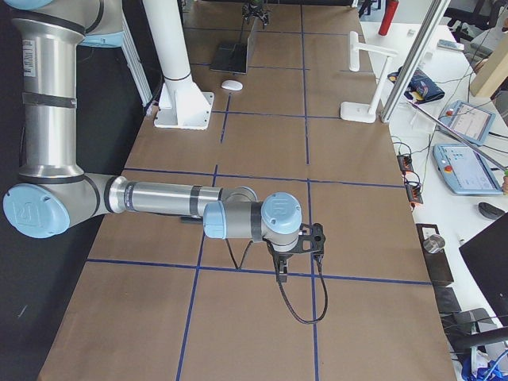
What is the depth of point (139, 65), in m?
1.283
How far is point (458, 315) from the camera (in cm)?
102.1
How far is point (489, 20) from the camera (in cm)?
300.0
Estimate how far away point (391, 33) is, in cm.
211.9
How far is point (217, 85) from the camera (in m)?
1.615
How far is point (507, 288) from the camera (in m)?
0.836
